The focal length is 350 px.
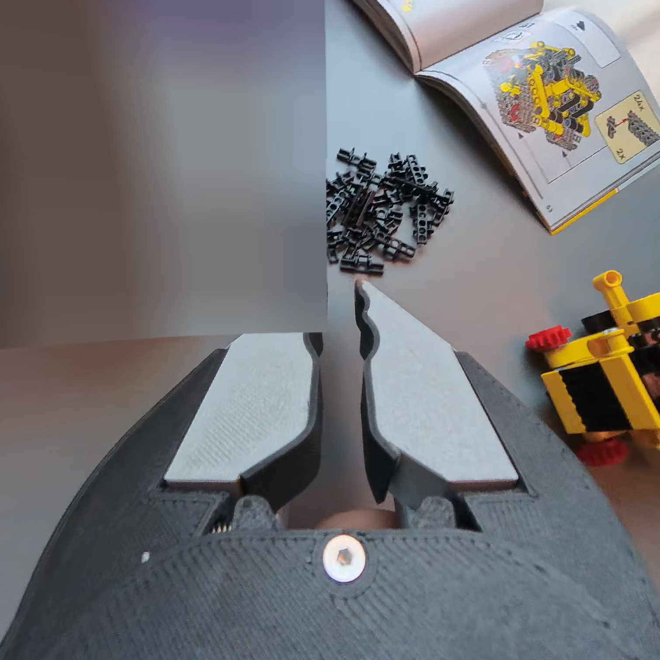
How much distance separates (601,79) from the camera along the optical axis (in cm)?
18.0

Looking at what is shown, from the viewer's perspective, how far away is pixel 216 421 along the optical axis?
0.077m

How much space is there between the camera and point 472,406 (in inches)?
3.10

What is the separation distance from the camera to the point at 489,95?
0.568ft

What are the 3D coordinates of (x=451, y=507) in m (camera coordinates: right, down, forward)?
(0.021, 0.030, 0.060)

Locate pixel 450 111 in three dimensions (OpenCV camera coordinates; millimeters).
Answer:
(68, -123, 190)

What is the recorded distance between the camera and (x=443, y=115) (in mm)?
189

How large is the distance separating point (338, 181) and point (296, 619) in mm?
171

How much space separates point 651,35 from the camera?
20.7cm

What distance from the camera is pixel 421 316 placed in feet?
0.533

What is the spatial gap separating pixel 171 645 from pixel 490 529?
0.047 m

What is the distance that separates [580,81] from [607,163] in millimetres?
46

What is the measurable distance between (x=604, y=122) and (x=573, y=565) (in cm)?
22.4

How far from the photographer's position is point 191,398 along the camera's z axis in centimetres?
8.2

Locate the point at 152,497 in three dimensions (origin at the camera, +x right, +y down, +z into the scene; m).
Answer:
(-0.030, 0.029, 0.063)

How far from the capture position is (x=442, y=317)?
6.40 inches

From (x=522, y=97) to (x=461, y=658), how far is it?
0.224 meters
